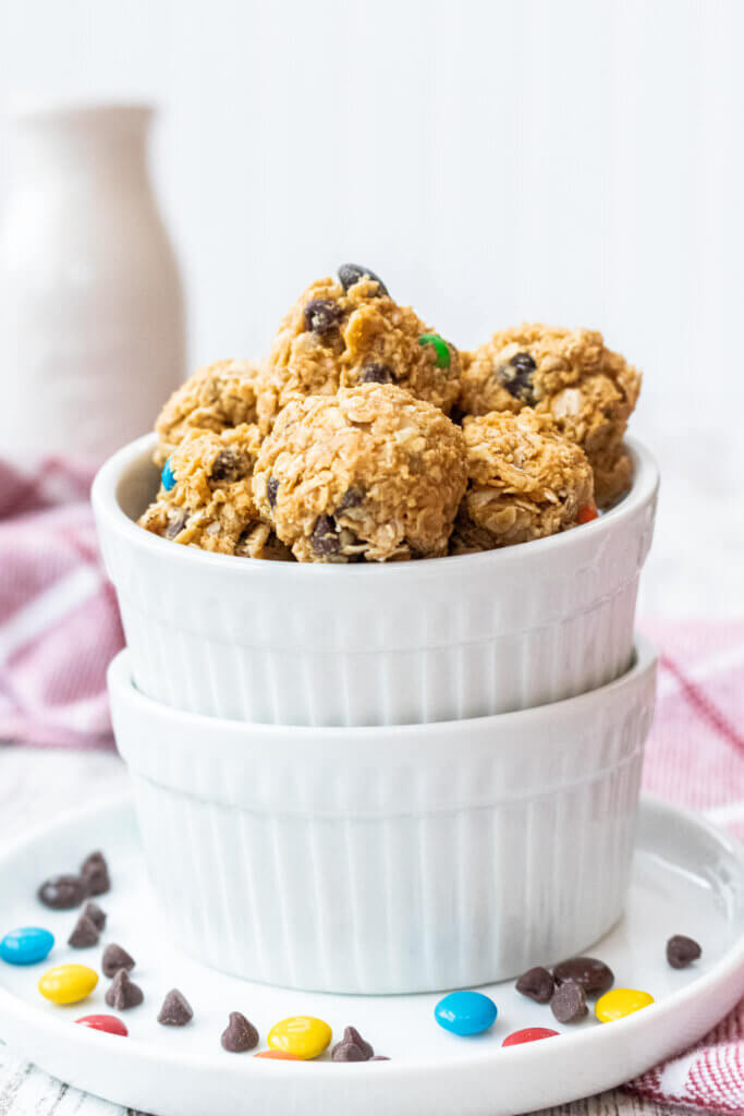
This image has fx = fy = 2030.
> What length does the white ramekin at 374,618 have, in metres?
0.090
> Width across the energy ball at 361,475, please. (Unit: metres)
0.036
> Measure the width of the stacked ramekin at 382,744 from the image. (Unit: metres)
0.096
